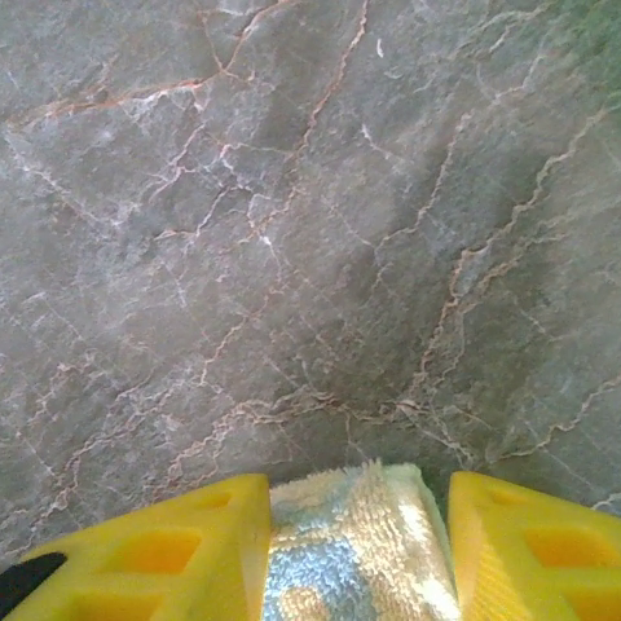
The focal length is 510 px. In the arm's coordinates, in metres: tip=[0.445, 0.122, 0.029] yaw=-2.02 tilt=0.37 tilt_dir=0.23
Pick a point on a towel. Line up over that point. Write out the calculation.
Towel: at (359, 550)
Going straight down, the gripper lands at: (368, 476)
Error right in the image ≈ -0.002 m
Error up in the image ≈ -0.015 m
Image right, in the arm's axes = (cos(yaw), sin(yaw)) = (cos(-2.02), sin(-2.02)) = (-0.434, -0.901)
Image up, in the arm's axes = (-sin(yaw), cos(yaw)) = (0.901, -0.434)
Move = error right × image right + error up × image up = -0.002 × (-0.434, -0.901) + (-0.015) × (0.901, -0.434) = (-0.013, 0.008) m
New position = tip + move = (0.445, 0.122) + (-0.013, 0.008) = (0.432, 0.130) m
Length of the move = √((-0.013)² + 0.008²) = 0.015 m
Lined up to begin with (within 0.02 m)? 0.015 < 0.02, so yes
